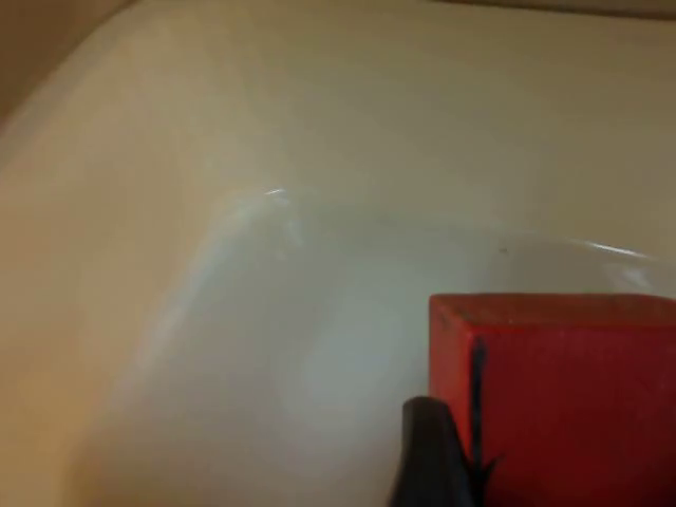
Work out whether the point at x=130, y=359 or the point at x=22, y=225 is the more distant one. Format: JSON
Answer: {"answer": "point at x=130, y=359"}
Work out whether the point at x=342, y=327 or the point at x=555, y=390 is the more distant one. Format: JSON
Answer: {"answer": "point at x=342, y=327"}
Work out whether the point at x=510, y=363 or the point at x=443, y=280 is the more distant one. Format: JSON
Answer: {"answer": "point at x=443, y=280"}
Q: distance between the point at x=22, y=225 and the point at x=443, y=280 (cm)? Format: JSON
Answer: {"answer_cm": 19.1}
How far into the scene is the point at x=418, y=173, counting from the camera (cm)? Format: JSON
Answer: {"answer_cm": 32.6}
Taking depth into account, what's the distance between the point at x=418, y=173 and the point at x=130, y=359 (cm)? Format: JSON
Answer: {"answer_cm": 17.2}
